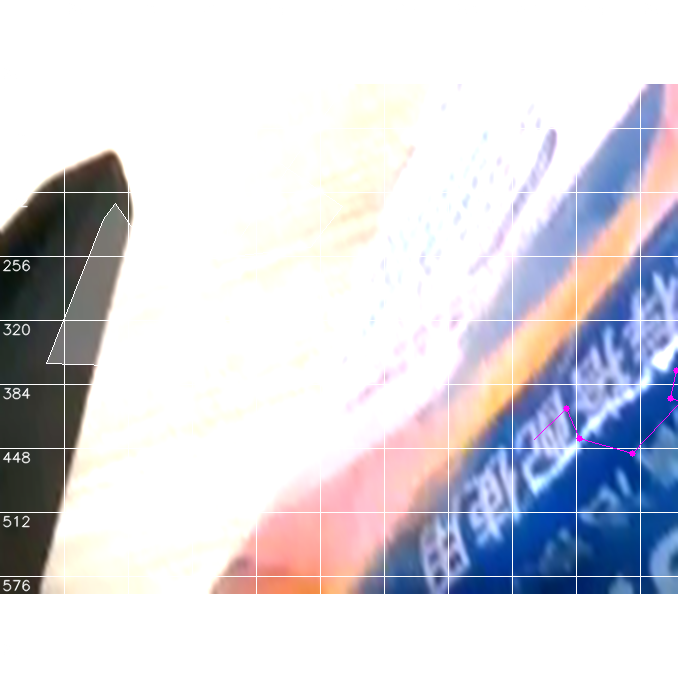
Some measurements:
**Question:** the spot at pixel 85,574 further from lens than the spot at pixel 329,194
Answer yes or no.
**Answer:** yes

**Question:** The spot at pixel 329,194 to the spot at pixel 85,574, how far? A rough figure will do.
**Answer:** about 110 millimeters

